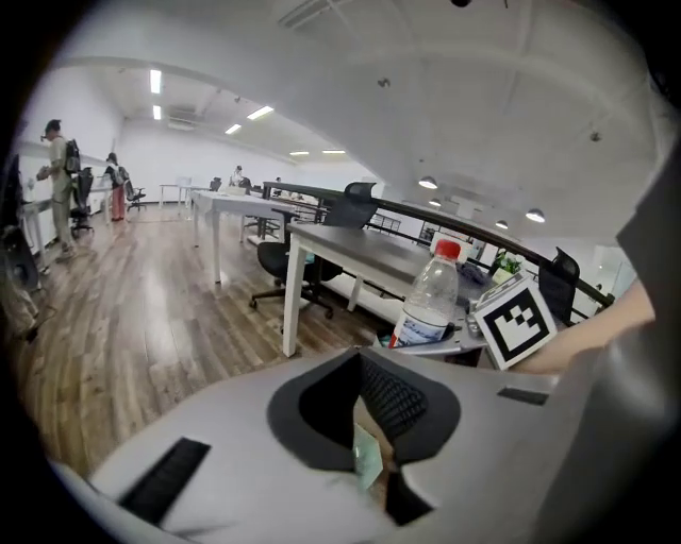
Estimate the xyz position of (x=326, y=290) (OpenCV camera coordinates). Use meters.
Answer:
(-0.247, 0.208, 1.588)

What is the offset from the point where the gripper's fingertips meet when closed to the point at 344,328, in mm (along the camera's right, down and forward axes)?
(-57, 392, 1053)

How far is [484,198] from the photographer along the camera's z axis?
3.798 metres

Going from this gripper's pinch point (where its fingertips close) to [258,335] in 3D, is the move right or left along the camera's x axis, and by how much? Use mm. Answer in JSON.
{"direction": "left", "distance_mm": 586}

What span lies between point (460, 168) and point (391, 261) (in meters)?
4.558

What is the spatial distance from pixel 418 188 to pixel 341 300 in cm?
518.4

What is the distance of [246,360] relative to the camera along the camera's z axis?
702mm

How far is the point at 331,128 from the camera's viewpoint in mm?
2126

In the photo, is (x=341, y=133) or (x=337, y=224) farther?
(x=341, y=133)

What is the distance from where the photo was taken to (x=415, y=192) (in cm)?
507.7

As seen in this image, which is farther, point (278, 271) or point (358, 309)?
point (358, 309)

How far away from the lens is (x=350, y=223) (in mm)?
1150

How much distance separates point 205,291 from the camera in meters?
1.027

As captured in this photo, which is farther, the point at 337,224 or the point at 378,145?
the point at 378,145

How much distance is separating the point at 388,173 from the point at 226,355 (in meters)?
4.805

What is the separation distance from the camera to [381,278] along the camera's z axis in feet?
1.439

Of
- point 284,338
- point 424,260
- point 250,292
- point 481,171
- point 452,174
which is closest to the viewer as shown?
point 424,260

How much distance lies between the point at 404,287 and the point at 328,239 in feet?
0.925

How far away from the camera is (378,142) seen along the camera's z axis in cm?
282.7

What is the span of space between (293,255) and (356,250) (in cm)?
28.1

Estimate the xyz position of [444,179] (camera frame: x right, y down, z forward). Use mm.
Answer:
(2750, -2691, 3967)

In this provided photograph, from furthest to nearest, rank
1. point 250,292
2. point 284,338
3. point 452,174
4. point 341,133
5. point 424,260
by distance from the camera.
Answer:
1. point 452,174
2. point 341,133
3. point 250,292
4. point 284,338
5. point 424,260

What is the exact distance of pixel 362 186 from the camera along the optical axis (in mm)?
1160

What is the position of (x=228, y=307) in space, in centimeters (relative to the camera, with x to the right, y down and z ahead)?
(-89.1, 27.5, 98.5)

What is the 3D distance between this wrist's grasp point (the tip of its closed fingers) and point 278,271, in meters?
0.843

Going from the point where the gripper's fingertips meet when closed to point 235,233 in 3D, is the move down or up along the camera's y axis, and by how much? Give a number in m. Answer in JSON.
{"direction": "up", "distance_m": 0.693}

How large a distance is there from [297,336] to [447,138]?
4.139m
